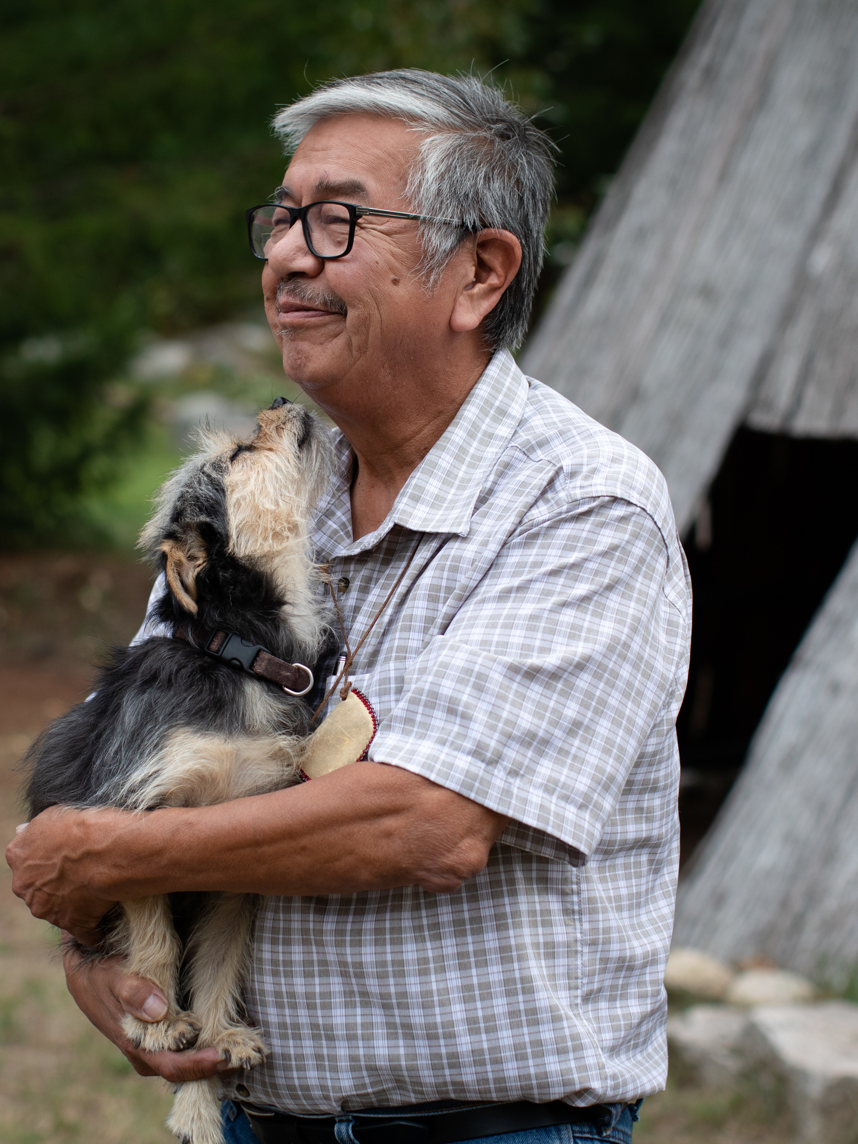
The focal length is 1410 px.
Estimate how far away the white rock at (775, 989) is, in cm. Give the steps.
Opposite edges: (725, 992), (814, 987)
Physical span ≈ 31.8 cm
Apparent span = sqrt((814 - 725)^2 + (992 - 987)^2) = 89 px
Depth = focal length * physical span / apparent span = 1410 * 31.8 / 89 = 503.8 cm
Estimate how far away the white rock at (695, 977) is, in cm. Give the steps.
Opposite edges: (666, 963), (732, 981)
Physical span ≈ 24.9 cm
Apparent span = sqrt((732 - 666)^2 + (981 - 963)^2) = 68 px
Depth = focal length * physical span / apparent span = 1410 * 24.9 / 68 = 516.3 cm
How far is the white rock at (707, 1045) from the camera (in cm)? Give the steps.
Opposite edges: (708, 1004), (708, 1086)
Physical span ≈ 28.3 cm
Apparent span = 1086 - 1004 = 82 px
Depth = focal length * physical span / apparent span = 1410 * 28.3 / 82 = 486.6 cm
